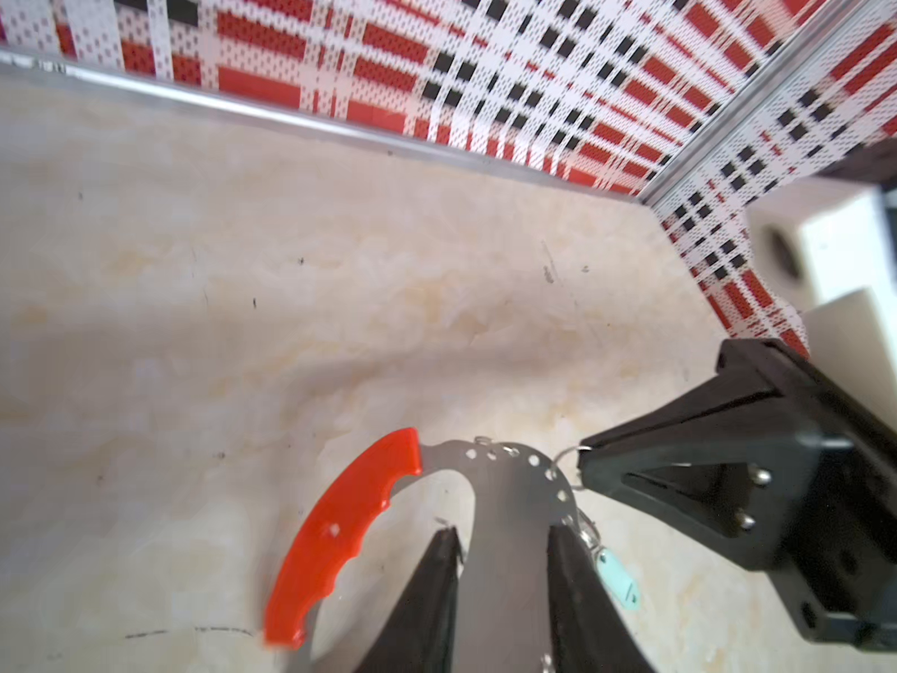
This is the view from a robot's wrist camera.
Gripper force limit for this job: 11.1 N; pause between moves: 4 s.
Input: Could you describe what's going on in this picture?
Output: A flat grey piece with a red edge lies on a cream, marbled surface. Black gripper parts reach in from the right and the bottom of the view. Behind the surface is a woven-looking covering patterned in red, white and black.
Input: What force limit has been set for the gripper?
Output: 11.1 N
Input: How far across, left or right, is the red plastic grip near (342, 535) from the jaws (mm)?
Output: 68 millimetres left
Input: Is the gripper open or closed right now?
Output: The gripper looks open, with a gap between its black fingers.
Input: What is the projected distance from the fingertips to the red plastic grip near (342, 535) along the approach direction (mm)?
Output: about 48 millimetres
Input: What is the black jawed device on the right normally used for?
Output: It is normally used for gripping and holding things.
